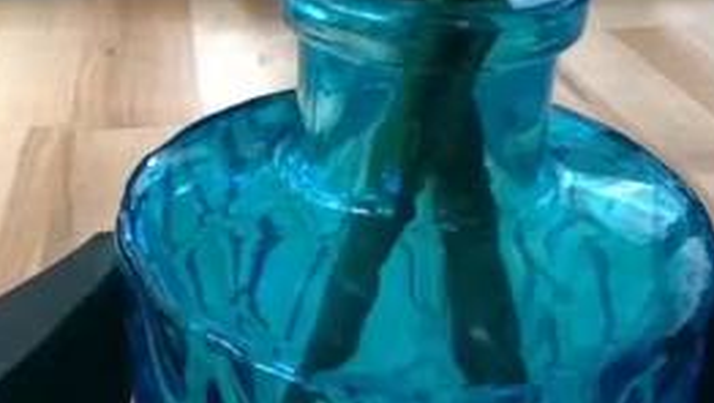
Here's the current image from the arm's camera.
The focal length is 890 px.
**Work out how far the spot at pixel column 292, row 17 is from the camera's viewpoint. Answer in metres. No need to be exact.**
The spot at pixel column 292, row 17 has a depth from the camera of 0.08 m.

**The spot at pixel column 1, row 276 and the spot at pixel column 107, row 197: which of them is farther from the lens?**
Seen from the camera, of the spot at pixel column 1, row 276 and the spot at pixel column 107, row 197 the further one is the spot at pixel column 107, row 197.

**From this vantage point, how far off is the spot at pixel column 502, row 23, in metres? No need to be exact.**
The spot at pixel column 502, row 23 lies at roughly 0.07 m from the camera.

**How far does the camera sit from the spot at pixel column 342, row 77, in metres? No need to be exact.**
From the lens, the spot at pixel column 342, row 77 is about 0.08 m away.

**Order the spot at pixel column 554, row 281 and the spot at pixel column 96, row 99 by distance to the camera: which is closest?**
Of the spot at pixel column 554, row 281 and the spot at pixel column 96, row 99, nearest the camera position is the spot at pixel column 554, row 281.

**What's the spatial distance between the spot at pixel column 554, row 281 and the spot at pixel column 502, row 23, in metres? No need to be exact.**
The real-world distance between the spot at pixel column 554, row 281 and the spot at pixel column 502, row 23 is approximately 0.02 m.

